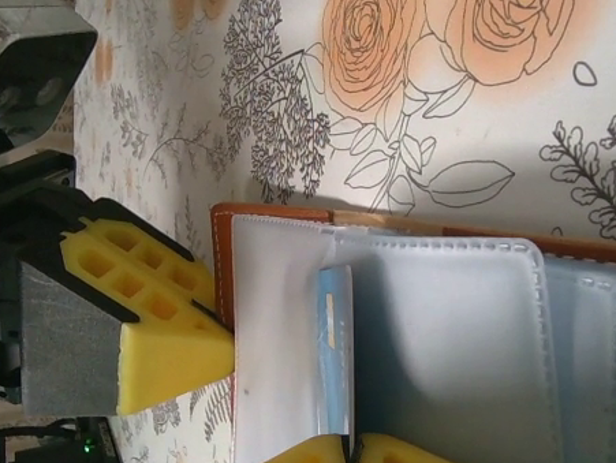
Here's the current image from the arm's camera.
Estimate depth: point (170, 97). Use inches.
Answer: 10.2
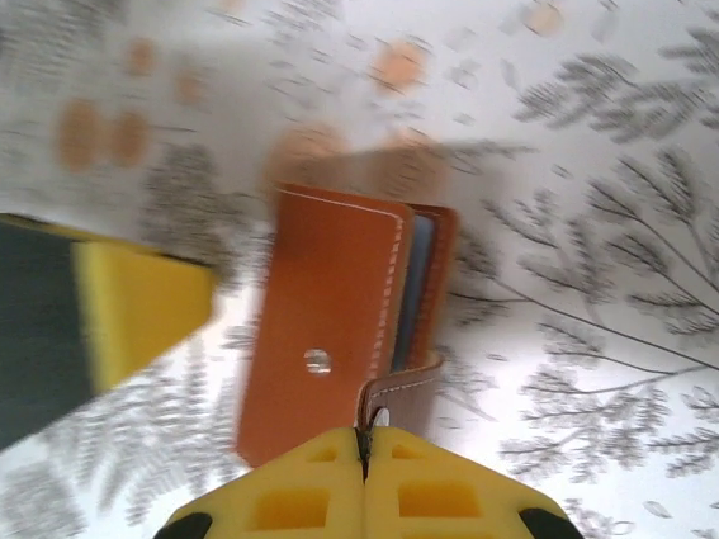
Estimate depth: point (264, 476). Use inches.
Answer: 2.8
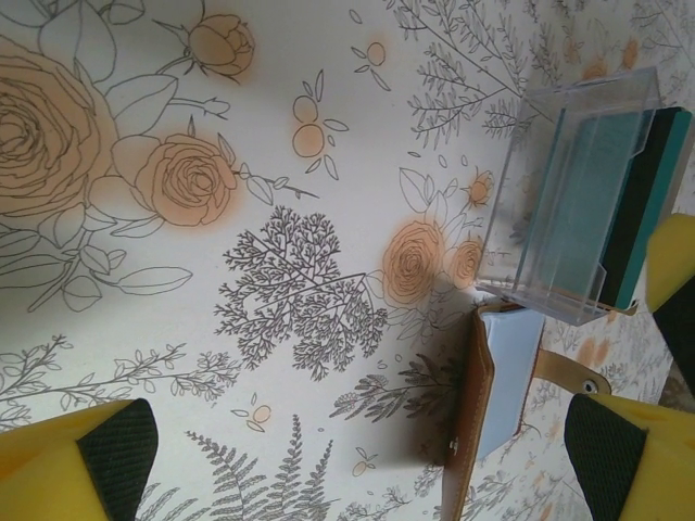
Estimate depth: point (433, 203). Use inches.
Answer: 7.6
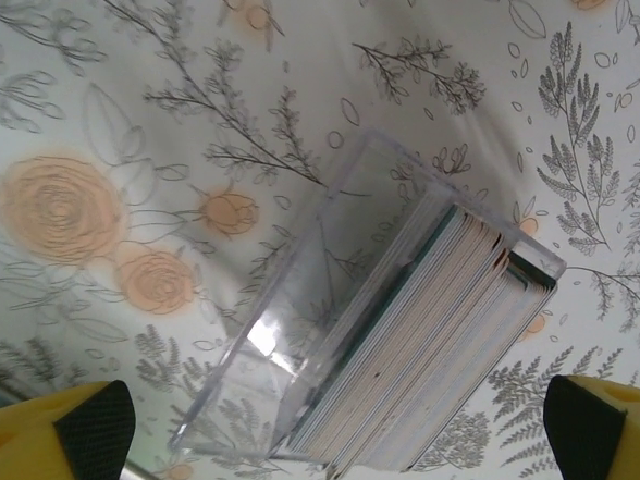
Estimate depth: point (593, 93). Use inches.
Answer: 6.9
